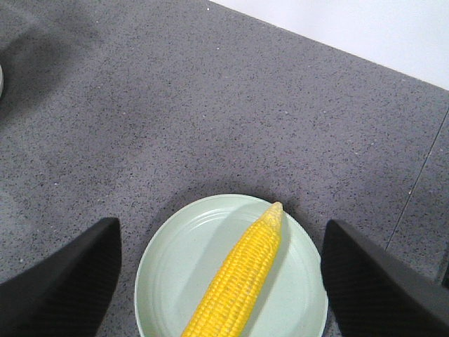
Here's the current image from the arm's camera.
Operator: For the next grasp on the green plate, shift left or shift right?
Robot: left
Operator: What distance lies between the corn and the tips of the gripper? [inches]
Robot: 9.0
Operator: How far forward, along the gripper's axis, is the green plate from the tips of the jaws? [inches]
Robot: 8.8
